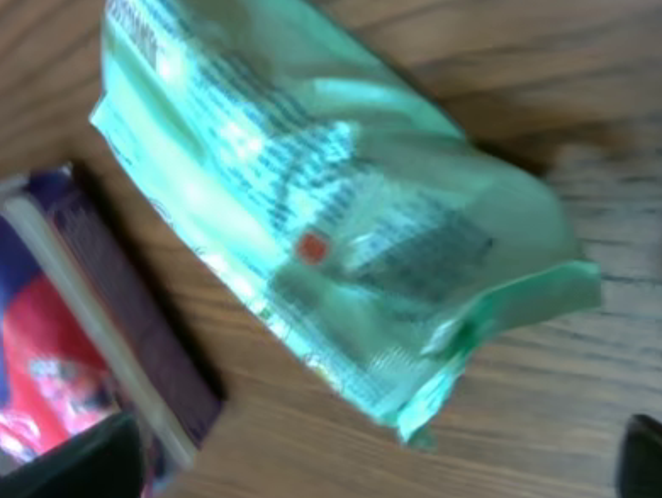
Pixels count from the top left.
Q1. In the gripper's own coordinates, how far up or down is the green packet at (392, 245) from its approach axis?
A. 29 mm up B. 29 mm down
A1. A

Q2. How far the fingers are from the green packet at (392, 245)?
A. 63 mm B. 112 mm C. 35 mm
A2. C

